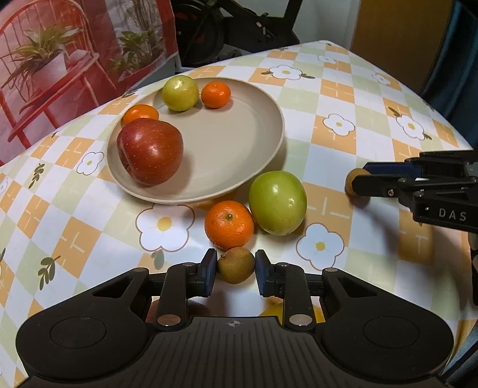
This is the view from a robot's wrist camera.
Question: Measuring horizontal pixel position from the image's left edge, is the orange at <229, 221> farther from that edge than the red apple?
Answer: yes

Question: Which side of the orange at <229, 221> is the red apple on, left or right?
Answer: left

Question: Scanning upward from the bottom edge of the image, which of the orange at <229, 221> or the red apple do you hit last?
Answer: the red apple

